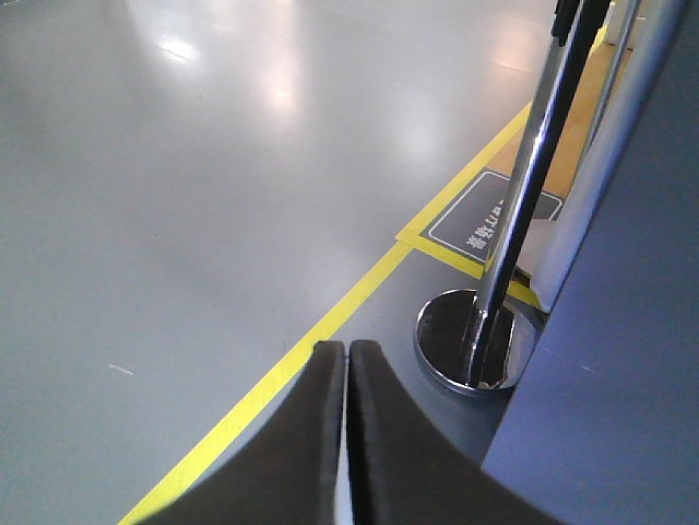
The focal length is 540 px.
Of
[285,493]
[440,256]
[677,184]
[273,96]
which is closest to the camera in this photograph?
[285,493]

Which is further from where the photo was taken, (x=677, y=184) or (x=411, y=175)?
(x=411, y=175)

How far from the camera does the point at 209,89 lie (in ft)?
7.59

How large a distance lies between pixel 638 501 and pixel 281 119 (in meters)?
1.76

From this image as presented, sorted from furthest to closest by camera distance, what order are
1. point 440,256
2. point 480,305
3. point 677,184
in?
point 440,256, point 480,305, point 677,184

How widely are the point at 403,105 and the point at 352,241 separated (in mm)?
821

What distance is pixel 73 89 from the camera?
7.562 ft

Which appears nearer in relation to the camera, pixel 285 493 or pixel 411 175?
pixel 285 493

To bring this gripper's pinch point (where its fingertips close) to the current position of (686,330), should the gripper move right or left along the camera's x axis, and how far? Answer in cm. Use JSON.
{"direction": "right", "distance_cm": 33.1}

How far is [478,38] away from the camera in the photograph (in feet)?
8.57

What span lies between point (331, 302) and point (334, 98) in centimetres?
108.9

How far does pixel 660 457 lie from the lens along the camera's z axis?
643mm

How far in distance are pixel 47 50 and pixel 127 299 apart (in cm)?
172.7

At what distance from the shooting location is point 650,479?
67.1 cm

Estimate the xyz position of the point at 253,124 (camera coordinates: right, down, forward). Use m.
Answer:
(-0.348, -0.488, 2.106)

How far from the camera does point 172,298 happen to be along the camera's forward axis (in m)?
1.47

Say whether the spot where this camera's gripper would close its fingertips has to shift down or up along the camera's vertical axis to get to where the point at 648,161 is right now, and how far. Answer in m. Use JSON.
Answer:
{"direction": "up", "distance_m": 0.104}

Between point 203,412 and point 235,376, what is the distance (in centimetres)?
10.9

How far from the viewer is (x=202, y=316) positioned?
1.42 m

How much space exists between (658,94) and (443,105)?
182.7 cm

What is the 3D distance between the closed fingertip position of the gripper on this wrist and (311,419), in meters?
0.04

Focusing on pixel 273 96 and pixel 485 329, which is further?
pixel 273 96

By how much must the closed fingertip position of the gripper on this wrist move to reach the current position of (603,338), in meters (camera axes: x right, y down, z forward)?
(0.282, 0.066, 0.470)

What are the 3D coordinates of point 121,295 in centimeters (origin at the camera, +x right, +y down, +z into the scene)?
(-60.0, 12.4, 147.9)

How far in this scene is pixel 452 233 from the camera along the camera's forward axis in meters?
1.63

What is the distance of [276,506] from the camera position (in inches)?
2.40

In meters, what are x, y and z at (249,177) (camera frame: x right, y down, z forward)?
(-0.323, -0.247, 1.859)
